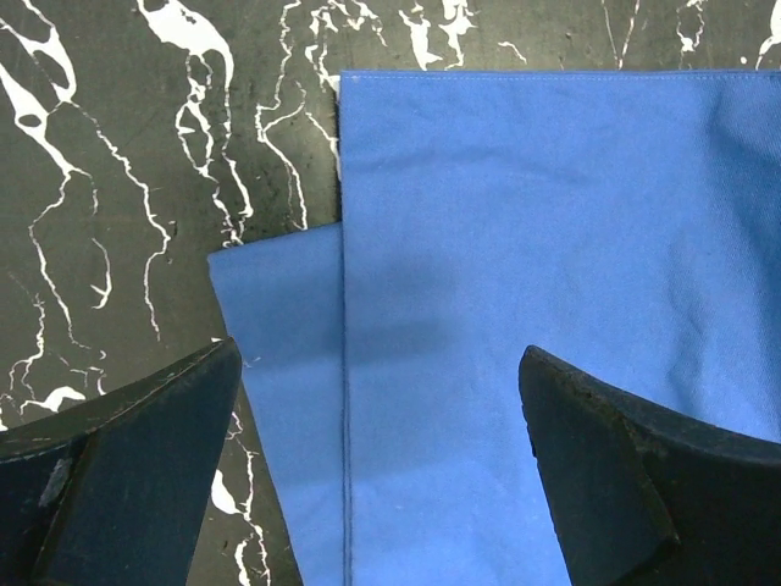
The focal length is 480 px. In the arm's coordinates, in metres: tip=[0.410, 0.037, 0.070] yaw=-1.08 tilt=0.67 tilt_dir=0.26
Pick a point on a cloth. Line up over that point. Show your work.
Cloth: pixel (587, 216)
Going straight down, the gripper lands at: (359, 321)
Gap right in the picture ≈ 0.093 m
Gap up in the picture ≈ 0.040 m
Picture right, in the arm's axes = (cos(yaw), sin(yaw)) = (cos(-1.08), sin(-1.08)) = (0.471, -0.882)
Picture up, in the arm's axes = (-sin(yaw), cos(yaw)) = (0.882, 0.471)
Move = gap right * picture right + gap up * picture up = 0.093 * (0.471, -0.882) + 0.040 * (0.882, 0.471) = (0.079, -0.063) m
Target = tip + move = (0.410, 0.037) + (0.079, -0.063) = (0.489, -0.026) m
Distance to move = sqrt(0.079^2 + (-0.063)^2) = 0.101 m
Lined up already (within 0.02 m)? 0.101 >= 0.02, so no
